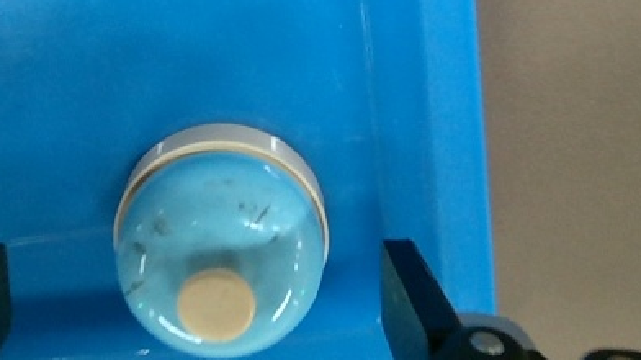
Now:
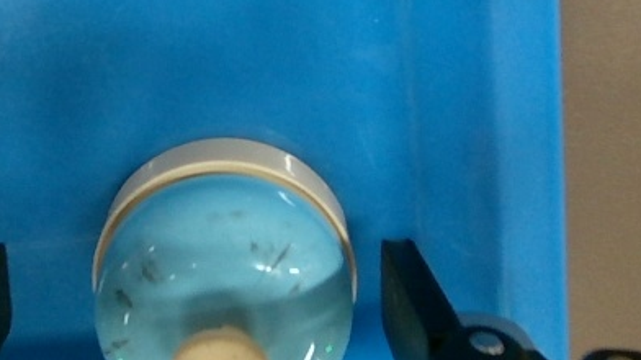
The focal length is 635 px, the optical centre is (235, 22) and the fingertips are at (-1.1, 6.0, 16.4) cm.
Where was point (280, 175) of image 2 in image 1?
[265, 153]
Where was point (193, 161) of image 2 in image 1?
[195, 141]
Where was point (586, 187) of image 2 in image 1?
[518, 161]
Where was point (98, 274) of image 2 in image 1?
[119, 233]
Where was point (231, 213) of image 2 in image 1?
[224, 181]
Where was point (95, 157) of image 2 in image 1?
[114, 141]
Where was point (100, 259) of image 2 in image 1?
[120, 221]
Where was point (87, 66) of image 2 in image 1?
[106, 65]
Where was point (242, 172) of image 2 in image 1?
[234, 150]
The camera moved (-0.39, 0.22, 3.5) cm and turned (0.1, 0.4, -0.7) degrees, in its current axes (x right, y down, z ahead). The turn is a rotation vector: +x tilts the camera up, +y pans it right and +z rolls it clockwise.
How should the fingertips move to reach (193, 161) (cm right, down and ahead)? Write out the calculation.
Match in image 1: (195, 141)
Lens distortion: small
Corrected for the turn = (195, 141) rotated by (-0.1, -0.4, 0.7) degrees = (189, 142)
Disparity in y = 142 − 161 = -19 px
Pixels from centre = 142 − 22 = 120 px
Depth = (focal length × move down − pixels from centre × move ahead) ÷ disparity = (635 × 0.22 − 120 × 3.5) ÷ (-19) = (139.7 − 420) ÷ (-19) = -280.3 ÷ (-19) = 14.8 cm
Right of the camera = (x − centre x) × depth ÷ focal length = (193 − 235) × 14.8 ÷ 635 = -1.0 cm
Down from the camera = (y − centre y) × depth ÷ focal length = (161 − 22) × 14.8 ÷ 635 = 3.2 cm
Offset = (right, down, depth) − fingertips = (-1.0, 3.2, 14.8) − (-1.1, 6.0, 16.4) = (0.1, -2.8, -1.6) cm
Between the fingers? no
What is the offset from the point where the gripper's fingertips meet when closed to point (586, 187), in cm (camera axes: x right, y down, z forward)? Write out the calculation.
Match in image 1: (518, 161)
Lens distortion: small
Corrected for the turn = (518, 161) rotated by (-0.1, -0.4, 0.7) degrees = (511, 165)
Disparity in x = 511 − 586 = -75 px
Pixels from centre = 511 − 235 = 276 px
Depth = (focal length × move right − pixels from centre × move ahead) ÷ disparity = (635 × (-0.39) − 276 × 3.5) ÷ (-75) = (-247.65 − 966) ÷ (-75) = -1213.65 ÷ (-75) = 16.2 cm
Right of the camera = (x − centre x) × depth ÷ focal length = (586 − 235) × 16.2 ÷ 635 = 9.0 cm
Down from the camera = (y − centre y) × depth ÷ focal length = (187 − 22) × 16.2 ÷ 635 = 4.2 cm
Offset = (right, down, depth) − fingertips = (9.0, 4.2, 16.2) − (-1.1, 6.0, 16.4) = (10.1, -1.8, -0.2) cm
Between the fingers? no
